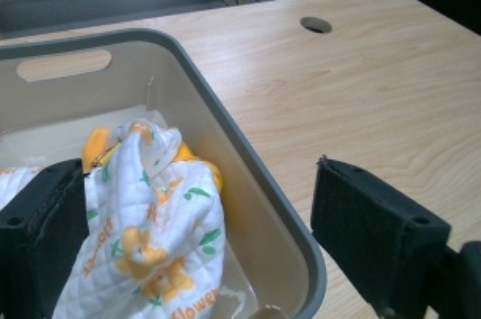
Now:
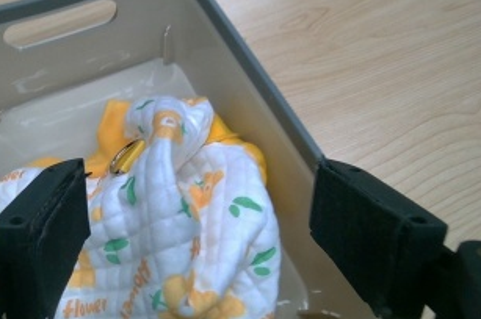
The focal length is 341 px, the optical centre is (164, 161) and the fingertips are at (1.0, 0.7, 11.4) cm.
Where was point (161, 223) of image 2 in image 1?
[125, 187]
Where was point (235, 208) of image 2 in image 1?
[189, 195]
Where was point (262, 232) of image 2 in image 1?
[209, 213]
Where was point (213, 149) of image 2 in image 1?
[179, 164]
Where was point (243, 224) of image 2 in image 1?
[193, 204]
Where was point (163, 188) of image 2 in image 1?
[130, 163]
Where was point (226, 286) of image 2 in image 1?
[175, 252]
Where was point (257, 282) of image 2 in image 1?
[205, 261]
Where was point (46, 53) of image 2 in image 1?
[49, 88]
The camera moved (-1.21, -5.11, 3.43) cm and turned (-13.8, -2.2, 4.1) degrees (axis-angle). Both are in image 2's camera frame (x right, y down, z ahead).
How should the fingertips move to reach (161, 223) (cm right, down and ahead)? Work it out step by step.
In image 1: (125, 187)
Lens distortion: small
Without the rotation = (125, 187) rotated by (13.8, 2.2, -4.1) degrees = (137, 107)
Shift in y = 107 − 223 = -116 px
Pixels from centre = 107 − 161 = -54 px
Depth = (focal length × move down − pixels from centre × move ahead) / shift = (341 × (-5.11) − (-54) × 3.43) / (-116) = (-1742.51 − (-185.22)) / (-116) = -1557.29 / (-116) = 13.4 cm
Right of the camera = (x − centre x) × depth / focal length = (161 − 164) × 13.4 / 341 = -0.1 cm
Down from the camera = (y − centre y) × depth / focal length = (223 − 161) × 13.4 / 341 = 2.4 cm
From the fingertips = (right, down, depth) − fingertips = (-0.1, 2.4, 13.4) − (1.0, 0.7, 11.4) = (-1.1, 1.7, 2.0) cm
Would the fingertips close on that exact spot? no
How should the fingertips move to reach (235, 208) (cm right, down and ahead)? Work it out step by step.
In image 1: (189, 195)
Lens distortion: small
Without the rotation = (189, 195) rotated by (13.8, 2.2, -4.1) degrees = (202, 110)
Shift in y = 110 − 208 = -98 px
Pixels from centre = 110 − 161 = -51 px
Depth = (focal length × move down − pixels from centre × move ahead) / shift = (341 × (-5.11) − (-51) × 3.43) / (-98) = (-1742.51 − (-174.93)) / (-98) = -1567.58 / (-98) = 16.0 cm
Right of the camera = (x − centre x) × depth / focal length = (235 − 164) × 16.0 / 341 = 3.3 cm
Down from the camera = (y − centre y) × depth / focal length = (208 − 161) × 16.0 / 341 = 2.2 cm
From the fingertips = (right, down, depth) − fingertips = (3.3, 2.2, 16.0) − (1.0, 0.7, 11.4) = (2.3, 1.5, 4.6) cm
Would the fingertips close on that exact spot? no
